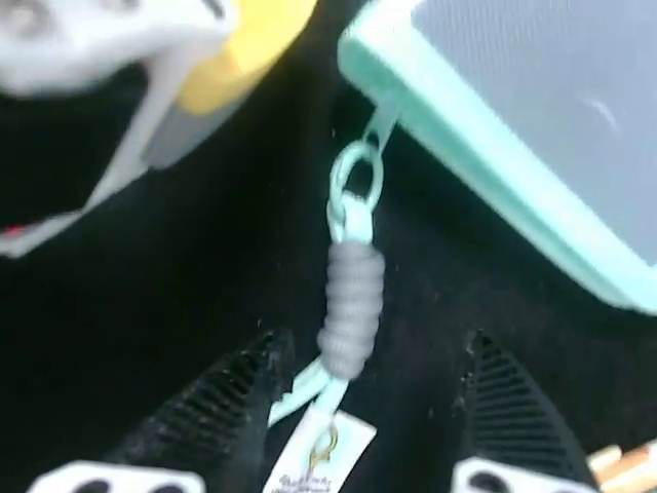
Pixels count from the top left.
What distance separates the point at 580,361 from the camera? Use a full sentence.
From the viewpoint of this photo, the point at 580,361 is 5.8 in away.
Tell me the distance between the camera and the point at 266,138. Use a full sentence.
In camera coordinates, the point at 266,138 has a depth of 5.2 in.
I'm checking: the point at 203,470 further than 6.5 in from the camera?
no
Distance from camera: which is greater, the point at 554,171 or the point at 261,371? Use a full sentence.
Comparing how far the point at 554,171 and the point at 261,371 are from the camera, the farther is the point at 554,171.
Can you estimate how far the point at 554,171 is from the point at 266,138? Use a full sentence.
The straight-line distance between the point at 266,138 and the point at 554,171 is 3.3 in.
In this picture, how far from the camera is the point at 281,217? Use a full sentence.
The camera is separated from the point at 281,217 by 5.3 in.
